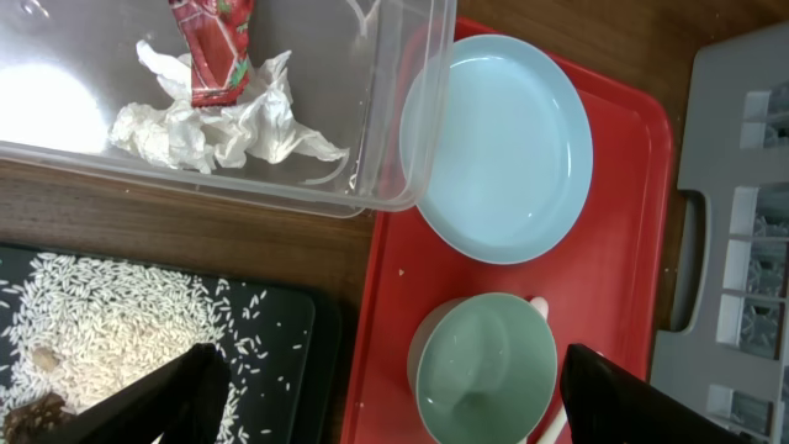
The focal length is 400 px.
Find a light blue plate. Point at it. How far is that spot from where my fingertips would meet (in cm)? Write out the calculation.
Where the fingertips would meet: at (391, 365), depth ~ 9.5 cm
Light blue plate: at (502, 201), depth ~ 34.3 cm
Forward = object depth - fingertip depth = 34.3 - 9.5 = 24.8 cm
Right of the fingertips ~ 9.2 cm
Down from the fingertips ~ -5.2 cm
Distance = sqrt(forward**2 + right**2 + down**2) = sqrt(24.8**2 + 9.2**2 + (-5.2)**2) = 27.0 cm
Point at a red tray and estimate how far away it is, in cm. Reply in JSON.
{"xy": [593, 276], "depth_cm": 38.3}
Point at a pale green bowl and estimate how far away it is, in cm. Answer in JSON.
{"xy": [483, 365], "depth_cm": 33.4}
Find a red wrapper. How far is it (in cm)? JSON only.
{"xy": [212, 20], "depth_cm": 22.8}
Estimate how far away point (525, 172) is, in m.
0.352
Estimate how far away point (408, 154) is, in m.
0.211
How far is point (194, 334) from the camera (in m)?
0.257
